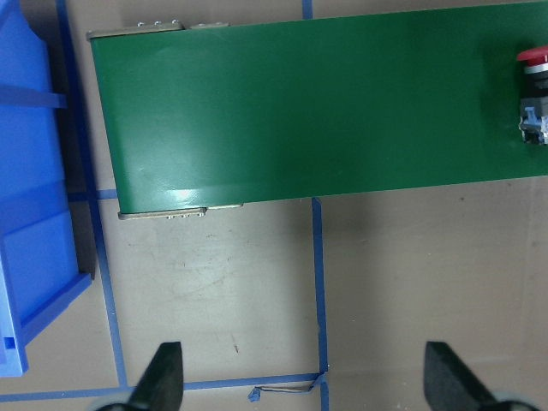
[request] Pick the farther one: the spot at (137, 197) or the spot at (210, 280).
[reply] spot at (210, 280)
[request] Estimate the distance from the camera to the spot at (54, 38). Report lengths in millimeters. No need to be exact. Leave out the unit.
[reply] 391
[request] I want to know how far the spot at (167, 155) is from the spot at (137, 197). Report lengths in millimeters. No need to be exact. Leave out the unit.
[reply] 47
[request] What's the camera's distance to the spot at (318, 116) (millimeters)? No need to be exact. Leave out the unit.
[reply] 345
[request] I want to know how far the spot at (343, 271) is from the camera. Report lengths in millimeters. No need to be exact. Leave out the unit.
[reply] 450
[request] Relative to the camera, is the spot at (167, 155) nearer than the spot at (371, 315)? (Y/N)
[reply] Y
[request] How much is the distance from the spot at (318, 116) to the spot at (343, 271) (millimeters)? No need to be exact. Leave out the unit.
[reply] 188
